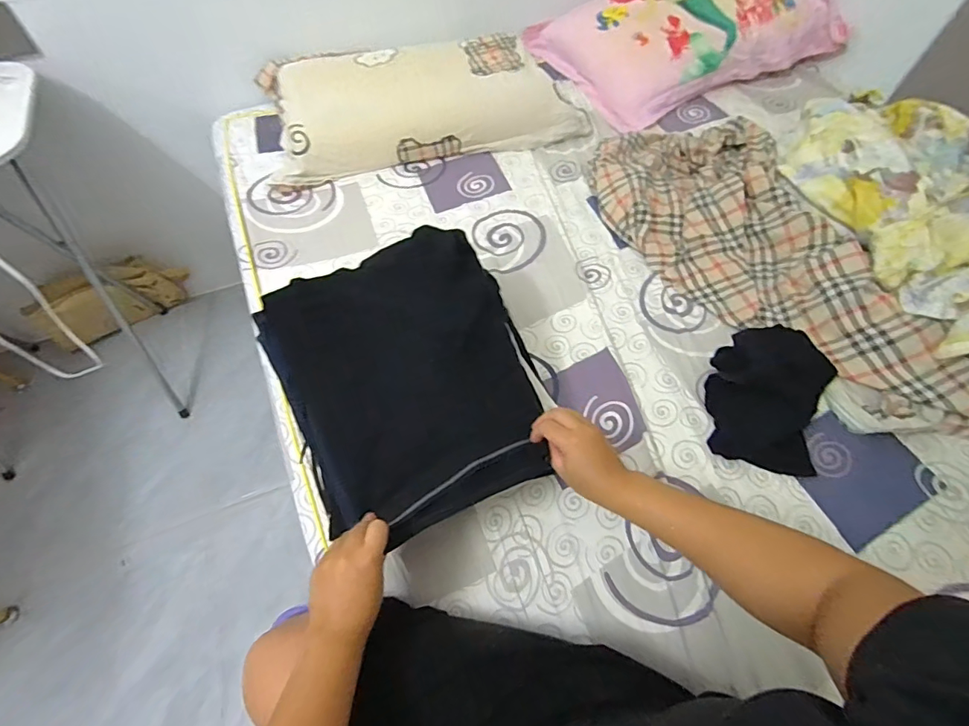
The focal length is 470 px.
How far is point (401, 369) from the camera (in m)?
0.569
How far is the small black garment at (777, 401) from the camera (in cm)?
63.4
